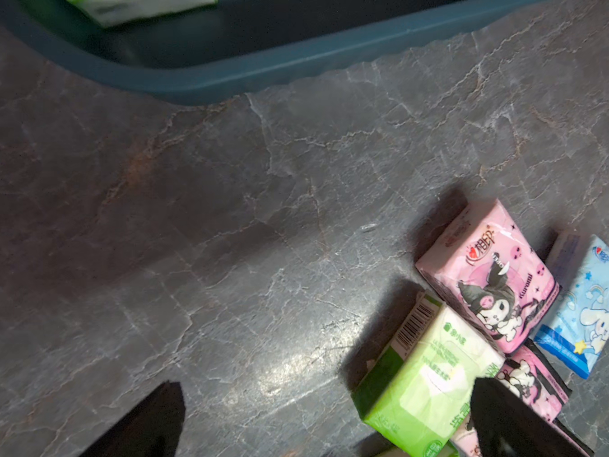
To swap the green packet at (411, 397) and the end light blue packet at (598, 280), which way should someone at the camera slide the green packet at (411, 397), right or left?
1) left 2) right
2
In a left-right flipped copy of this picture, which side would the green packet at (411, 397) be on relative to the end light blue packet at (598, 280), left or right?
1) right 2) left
1
